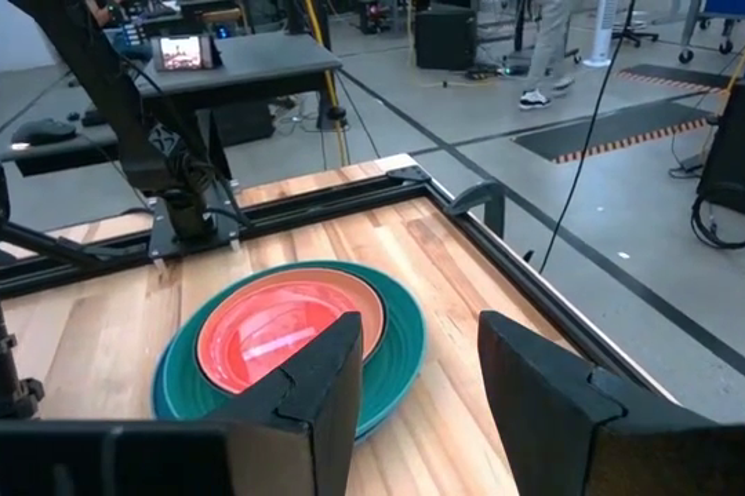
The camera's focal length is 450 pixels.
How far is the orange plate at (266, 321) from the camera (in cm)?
44.5
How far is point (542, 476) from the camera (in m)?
0.074
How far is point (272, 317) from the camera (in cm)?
48.1
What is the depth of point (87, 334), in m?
0.515
